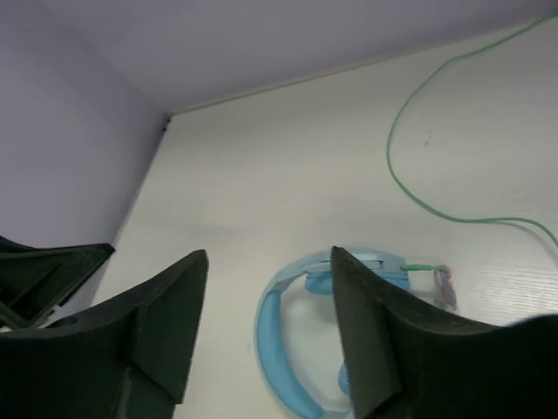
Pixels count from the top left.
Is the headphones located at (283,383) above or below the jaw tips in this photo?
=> Below.
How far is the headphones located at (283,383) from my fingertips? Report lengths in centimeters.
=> 30.3 centimeters.
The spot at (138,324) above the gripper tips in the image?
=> No.
